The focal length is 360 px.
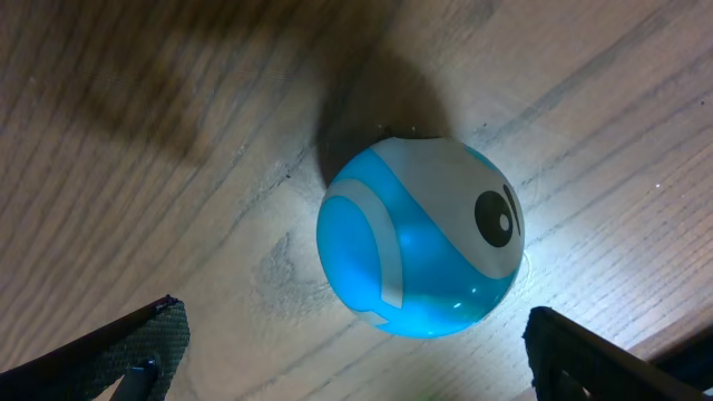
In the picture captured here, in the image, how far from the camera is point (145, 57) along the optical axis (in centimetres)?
10.9

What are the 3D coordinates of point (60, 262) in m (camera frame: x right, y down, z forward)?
(-0.115, 0.025, 0.141)

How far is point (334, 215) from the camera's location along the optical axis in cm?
9.7

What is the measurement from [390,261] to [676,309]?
0.182 m

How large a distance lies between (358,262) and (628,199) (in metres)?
0.124

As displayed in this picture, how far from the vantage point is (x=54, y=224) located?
0.436 feet

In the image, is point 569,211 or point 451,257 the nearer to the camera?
point 451,257

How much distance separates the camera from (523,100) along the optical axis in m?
0.123

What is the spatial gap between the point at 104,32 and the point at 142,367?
94 millimetres

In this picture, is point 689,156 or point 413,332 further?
point 689,156

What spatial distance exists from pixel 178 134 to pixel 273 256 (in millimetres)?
58

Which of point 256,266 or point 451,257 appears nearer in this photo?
point 451,257

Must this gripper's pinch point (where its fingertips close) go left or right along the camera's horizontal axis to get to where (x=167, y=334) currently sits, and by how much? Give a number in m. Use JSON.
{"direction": "left", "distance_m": 0.045}

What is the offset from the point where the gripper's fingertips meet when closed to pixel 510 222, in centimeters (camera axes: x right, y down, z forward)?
(4.2, -2.9, 0.0)

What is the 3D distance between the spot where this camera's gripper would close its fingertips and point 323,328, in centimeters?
7.8

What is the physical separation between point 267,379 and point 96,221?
0.109 meters

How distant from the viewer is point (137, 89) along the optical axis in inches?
4.46

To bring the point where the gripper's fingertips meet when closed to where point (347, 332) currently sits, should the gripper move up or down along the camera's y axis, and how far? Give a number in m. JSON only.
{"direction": "down", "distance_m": 0.028}

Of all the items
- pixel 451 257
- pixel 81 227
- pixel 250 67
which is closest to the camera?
pixel 451 257

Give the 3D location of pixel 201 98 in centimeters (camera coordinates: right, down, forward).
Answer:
(-4.9, -3.2, 11.6)

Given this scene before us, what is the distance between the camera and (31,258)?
0.139 m

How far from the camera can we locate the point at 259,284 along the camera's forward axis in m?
0.153

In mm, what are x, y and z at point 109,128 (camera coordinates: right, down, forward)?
(-80, -23, 118)

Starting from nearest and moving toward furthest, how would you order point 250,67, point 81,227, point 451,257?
point 451,257 < point 250,67 < point 81,227

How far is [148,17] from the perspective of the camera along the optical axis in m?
0.104

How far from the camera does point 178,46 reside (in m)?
0.108

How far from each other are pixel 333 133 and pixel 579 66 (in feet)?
0.279
